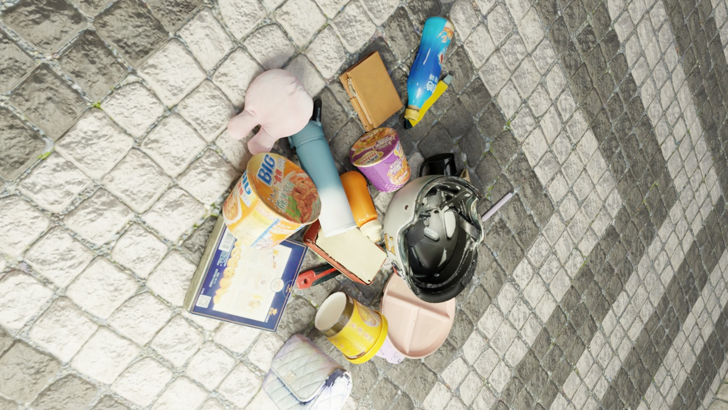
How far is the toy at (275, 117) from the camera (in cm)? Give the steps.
Edges: (292, 73), (235, 139)
Actual span ≈ 15.4 cm
Span in pixels = sqrt((292 - 235)^2 + (139 - 73)^2) = 87 px
Focal length ≈ 520 px
Depth = focal length * actual span / span in pixels = 520 * 15.4 / 87 = 92.0 cm
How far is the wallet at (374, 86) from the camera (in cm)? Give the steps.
Edges: (357, 62), (385, 121)
Actual span ≈ 13.2 cm
Span in pixels = sqrt((385 - 357)^2 + (121 - 62)^2) = 65 px
Depth = focal length * actual span / span in pixels = 520 * 13.2 / 65 = 105.6 cm
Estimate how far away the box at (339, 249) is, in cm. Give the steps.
Edges: (312, 223), (376, 274)
Actual span ≈ 16.6 cm
Span in pixels = sqrt((376 - 312)^2 + (274 - 223)^2) = 82 px
Depth = focal length * actual span / span in pixels = 520 * 16.6 / 82 = 105.3 cm
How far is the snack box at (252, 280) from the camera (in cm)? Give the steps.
Edges: (222, 216), (187, 310)
Actual span ≈ 18.7 cm
Span in pixels = sqrt((222 - 187)^2 + (310 - 216)^2) = 100 px
Depth = focal length * actual span / span in pixels = 520 * 18.7 / 100 = 97.2 cm
